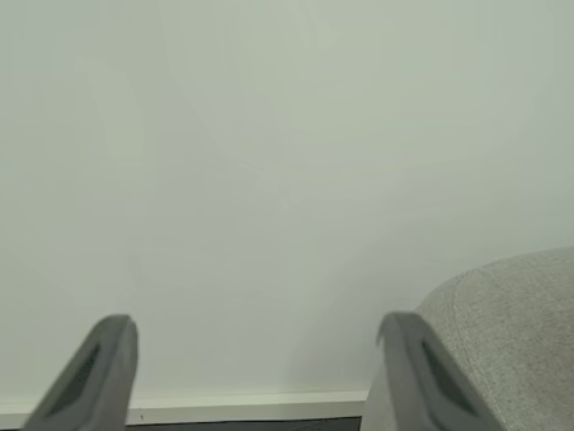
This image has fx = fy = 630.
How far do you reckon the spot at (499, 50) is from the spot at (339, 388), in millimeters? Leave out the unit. 321
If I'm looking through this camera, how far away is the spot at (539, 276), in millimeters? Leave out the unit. 324
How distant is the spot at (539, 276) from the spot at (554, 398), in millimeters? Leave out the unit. 87
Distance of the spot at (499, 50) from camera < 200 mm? No.
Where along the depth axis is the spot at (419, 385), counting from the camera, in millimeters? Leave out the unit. 94
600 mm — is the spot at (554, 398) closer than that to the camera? Yes.
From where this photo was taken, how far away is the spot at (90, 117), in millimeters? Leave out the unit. 447
